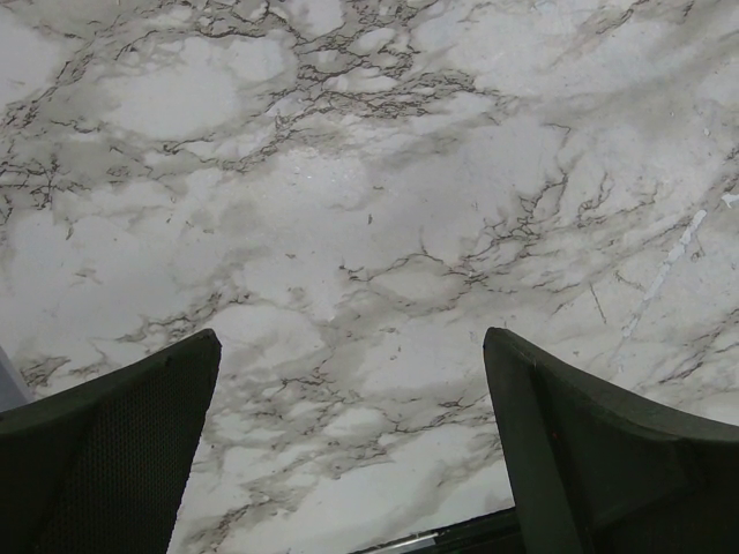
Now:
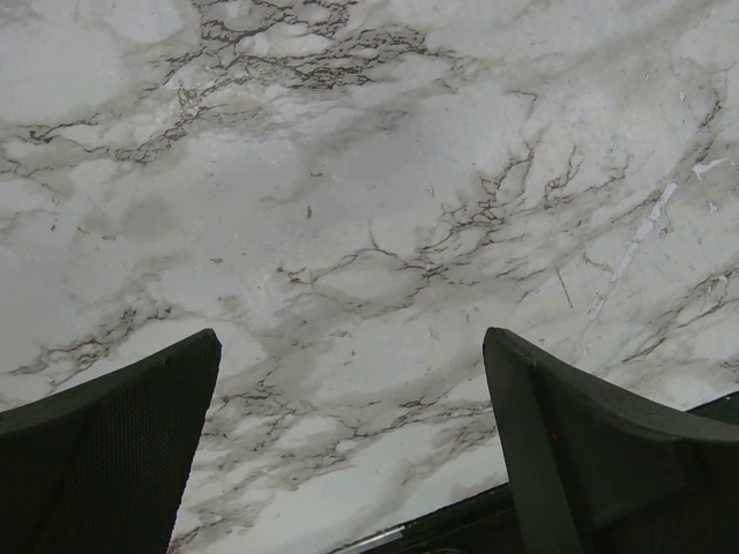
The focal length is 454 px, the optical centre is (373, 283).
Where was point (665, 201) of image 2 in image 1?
[695, 226]
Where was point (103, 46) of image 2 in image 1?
[225, 83]
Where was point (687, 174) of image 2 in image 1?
[716, 203]
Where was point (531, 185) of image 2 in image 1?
[565, 205]
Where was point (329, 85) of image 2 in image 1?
[394, 116]
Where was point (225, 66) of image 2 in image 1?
[313, 99]
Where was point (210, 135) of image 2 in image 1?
[296, 152]
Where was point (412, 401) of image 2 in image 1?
[451, 401]
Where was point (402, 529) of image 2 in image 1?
[435, 535]
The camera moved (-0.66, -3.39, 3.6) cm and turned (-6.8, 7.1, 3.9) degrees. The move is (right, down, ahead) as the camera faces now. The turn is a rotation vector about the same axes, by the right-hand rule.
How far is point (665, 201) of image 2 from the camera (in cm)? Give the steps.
Same point in image 1: (695, 226)
Lens distortion: small
Without the rotation = (695, 226) rotated by (6.8, -7.1, -3.9) degrees = (617, 158)
Disparity in x = 617 - 665 = -48 px
Pixels from centre = 617 - 373 = 244 px
Depth = (focal length * move right - pixels from centre * move ahead) / disparity = (454 * (-0.66) - 244 * 3.6) / (-48) = (-299.64 - 878.4) / (-48) = -1178.04 / (-48) = 24.5 cm
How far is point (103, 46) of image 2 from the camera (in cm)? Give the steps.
Same point in image 1: (225, 83)
Lens distortion: small
Without the rotation = (225, 83) rotated by (6.8, -7.1, -3.9) degrees = (131, 16)
Disparity in y = 16 - 46 = -30 px
Pixels from centre = 16 - 283 = -267 px
Depth = (focal length * move down - pixels from centre * move ahead) / disparity = (454 * (-3.39) - (-267) * 3.6) / (-30) = (-1539.06 - (-961.2)) / (-30) = -577.86 / (-30) = 19.3 cm
